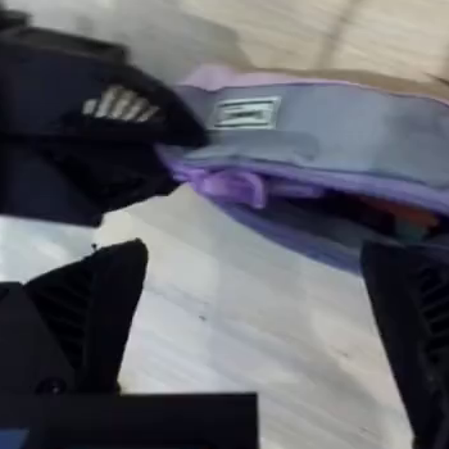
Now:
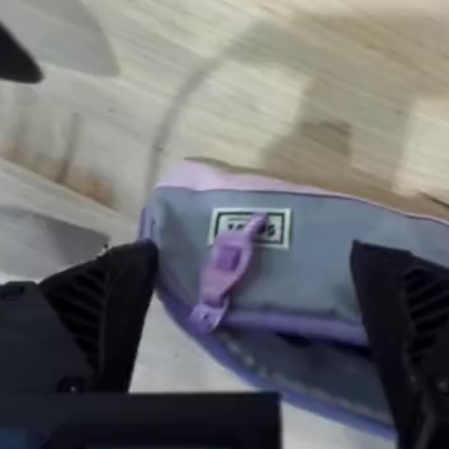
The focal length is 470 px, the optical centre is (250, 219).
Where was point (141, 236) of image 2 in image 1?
hidden
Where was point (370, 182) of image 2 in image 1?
[378, 69]
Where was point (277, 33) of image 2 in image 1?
out of view
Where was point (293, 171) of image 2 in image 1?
[306, 65]
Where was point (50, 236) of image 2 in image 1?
hidden
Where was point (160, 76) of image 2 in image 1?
out of view
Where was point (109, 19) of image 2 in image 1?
out of view
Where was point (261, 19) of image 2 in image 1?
out of view
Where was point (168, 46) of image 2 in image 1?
out of view
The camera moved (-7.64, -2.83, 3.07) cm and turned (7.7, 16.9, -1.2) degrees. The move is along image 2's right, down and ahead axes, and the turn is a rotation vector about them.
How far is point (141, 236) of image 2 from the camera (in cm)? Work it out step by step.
Match in image 1: hidden, so can't triangulate
Estimated depth ≈ 24.2 cm
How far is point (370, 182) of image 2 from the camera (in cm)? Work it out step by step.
Match in image 1: (378, 69)
Lens distortion: small
Corrected for the turn = (378, 69) rotated by (-7.7, -16.9, 1.2) degrees = (237, 142)
Disparity in x = 237 − 370 = -133 px
Pixels from centre = 237 − 250 = -13 px
Depth = (focal length × move right − pixels from centre × move ahead) ÷ disparity = (470 × (-7.64) − (-13) × 3.07) ÷ (-133) = (-3590.8 − (-39.91)) ÷ (-133) = -3550.89 ÷ (-133) = 26.7 cm
